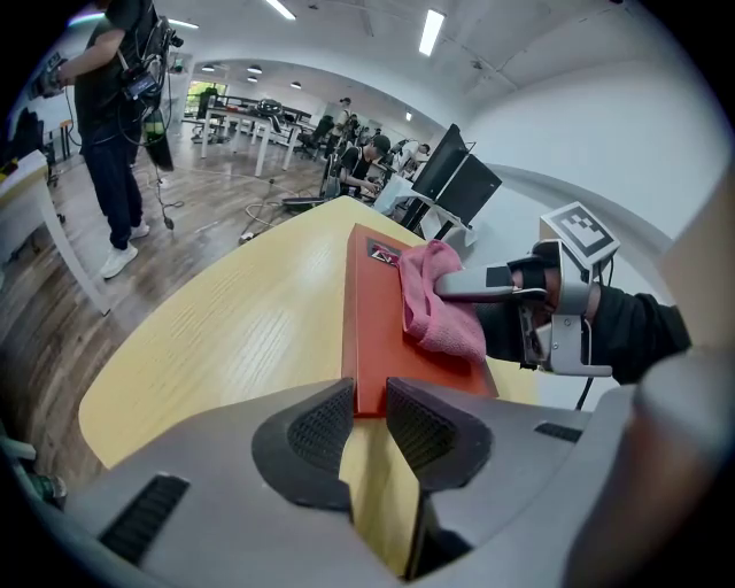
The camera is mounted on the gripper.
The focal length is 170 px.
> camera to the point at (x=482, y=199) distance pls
Roughly 112.0 cm.
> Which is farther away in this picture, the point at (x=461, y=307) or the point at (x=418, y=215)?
The point at (x=418, y=215).
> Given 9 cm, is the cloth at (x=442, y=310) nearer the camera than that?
No.
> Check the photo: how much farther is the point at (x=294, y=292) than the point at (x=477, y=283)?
Roughly 3.0 cm.
